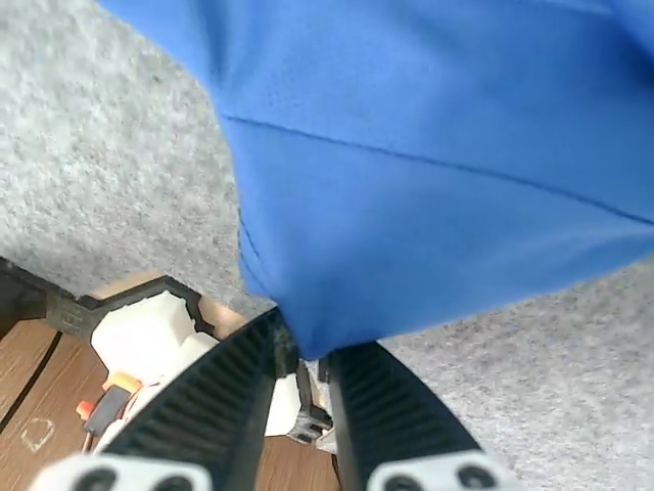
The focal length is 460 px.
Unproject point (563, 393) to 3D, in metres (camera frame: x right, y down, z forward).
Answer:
(0.095, 0.061, 0.194)

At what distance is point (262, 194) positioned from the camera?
12.9 cm

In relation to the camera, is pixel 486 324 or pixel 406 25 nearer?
pixel 406 25

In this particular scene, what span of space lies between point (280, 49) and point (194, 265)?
0.113 m

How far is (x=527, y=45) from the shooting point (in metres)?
0.100

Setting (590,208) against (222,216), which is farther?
(222,216)

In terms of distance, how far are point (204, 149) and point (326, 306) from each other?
6.6 centimetres

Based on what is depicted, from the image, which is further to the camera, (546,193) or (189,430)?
(546,193)

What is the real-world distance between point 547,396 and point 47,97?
8.76 inches

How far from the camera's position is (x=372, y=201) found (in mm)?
124

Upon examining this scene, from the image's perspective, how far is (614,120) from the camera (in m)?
0.106

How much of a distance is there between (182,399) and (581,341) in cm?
14.5

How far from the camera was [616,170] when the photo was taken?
11.2cm

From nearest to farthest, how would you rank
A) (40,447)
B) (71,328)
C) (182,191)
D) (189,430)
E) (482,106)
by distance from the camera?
(189,430) → (482,106) → (182,191) → (71,328) → (40,447)

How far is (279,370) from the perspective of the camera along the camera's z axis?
0.391ft

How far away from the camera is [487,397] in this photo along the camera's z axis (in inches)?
8.16

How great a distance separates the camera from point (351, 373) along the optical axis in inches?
4.16

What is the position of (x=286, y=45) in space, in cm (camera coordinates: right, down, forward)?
(-1.2, -4.6, 10.6)

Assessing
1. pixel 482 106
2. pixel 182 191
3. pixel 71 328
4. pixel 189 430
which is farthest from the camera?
pixel 71 328

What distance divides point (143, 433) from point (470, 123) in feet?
0.311

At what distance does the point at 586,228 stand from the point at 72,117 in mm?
165

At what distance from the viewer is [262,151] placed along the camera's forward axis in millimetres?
122

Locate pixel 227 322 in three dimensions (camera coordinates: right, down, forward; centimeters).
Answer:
(-5.2, 3.6, 22.0)
